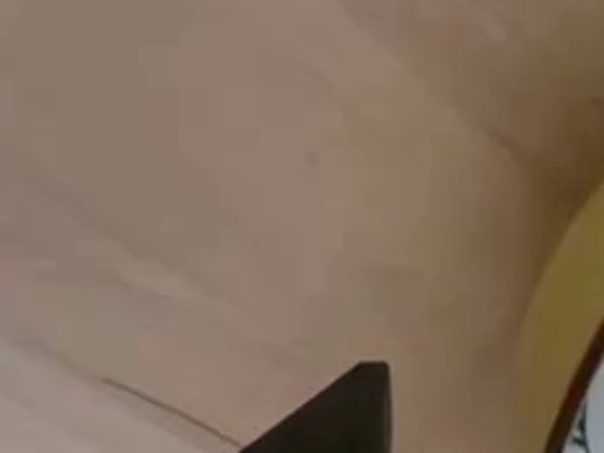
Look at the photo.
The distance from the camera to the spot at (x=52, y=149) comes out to 14 centimetres.
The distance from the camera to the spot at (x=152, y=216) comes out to 14 centimetres.
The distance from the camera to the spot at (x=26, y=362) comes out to 15 centimetres.
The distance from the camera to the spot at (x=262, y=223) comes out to 15 centimetres.
